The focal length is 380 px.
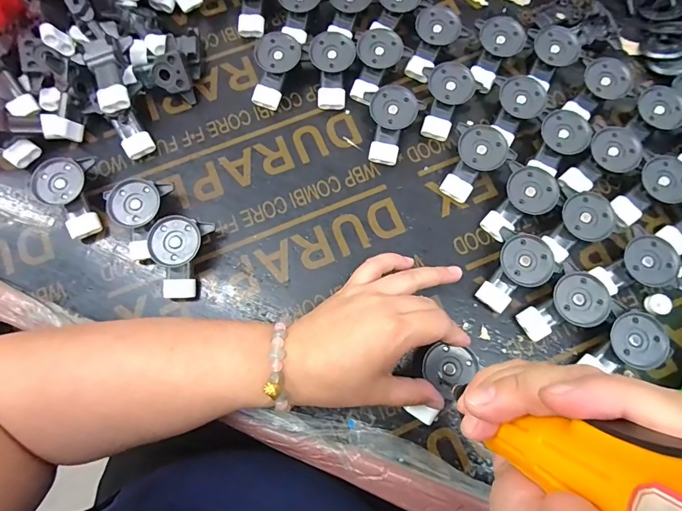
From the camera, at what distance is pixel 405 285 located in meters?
0.297

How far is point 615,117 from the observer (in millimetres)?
386

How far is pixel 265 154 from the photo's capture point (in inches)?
14.40

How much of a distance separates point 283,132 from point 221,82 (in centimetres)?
8.5

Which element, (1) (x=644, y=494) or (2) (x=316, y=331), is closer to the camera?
(1) (x=644, y=494)

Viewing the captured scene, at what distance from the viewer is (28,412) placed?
0.245 metres

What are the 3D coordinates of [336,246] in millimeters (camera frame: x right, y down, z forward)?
(-4, -9, 348)

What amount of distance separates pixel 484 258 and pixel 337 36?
0.827 feet

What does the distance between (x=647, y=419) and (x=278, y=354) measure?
195 millimetres

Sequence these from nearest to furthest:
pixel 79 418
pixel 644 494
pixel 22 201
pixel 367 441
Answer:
pixel 644 494 < pixel 79 418 < pixel 367 441 < pixel 22 201

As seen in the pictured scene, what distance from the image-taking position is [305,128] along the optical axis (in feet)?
1.229

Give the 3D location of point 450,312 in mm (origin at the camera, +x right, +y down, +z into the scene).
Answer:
(95, 50, 338)

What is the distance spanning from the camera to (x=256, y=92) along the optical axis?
0.370 metres

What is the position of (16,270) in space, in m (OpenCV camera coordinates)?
(-0.285, 0.013, 0.332)

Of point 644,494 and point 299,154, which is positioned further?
point 299,154

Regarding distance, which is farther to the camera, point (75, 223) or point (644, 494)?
point (75, 223)

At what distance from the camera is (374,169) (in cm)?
36.8

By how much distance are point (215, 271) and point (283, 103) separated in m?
0.178

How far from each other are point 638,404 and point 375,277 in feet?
0.616

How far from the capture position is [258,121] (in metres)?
0.375

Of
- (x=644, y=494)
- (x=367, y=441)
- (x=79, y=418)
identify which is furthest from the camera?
(x=367, y=441)

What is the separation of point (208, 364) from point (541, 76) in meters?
0.402

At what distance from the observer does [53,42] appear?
336mm
